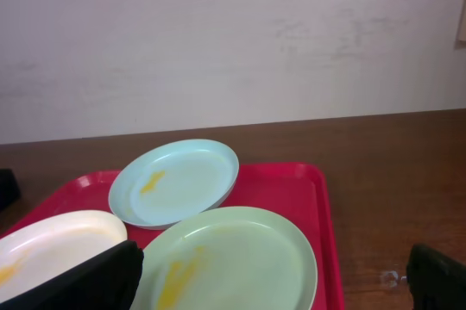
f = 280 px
(1) Which ways, and how much each, should the gripper shift so its fingertips land on the green plate at (232,258)? Use a full sentence.
Solution: The arm brings its fingertips to the green plate at (232,258) by translating the gripper 4.4 centimeters left, 15.5 centimeters down and 15.3 centimeters forward.
(2) Tell me the gap between the fingertips and the tray at (284,185). Use a full sentence.
Solution: The distance from the fingertips to the tray at (284,185) is 32.1 centimeters.
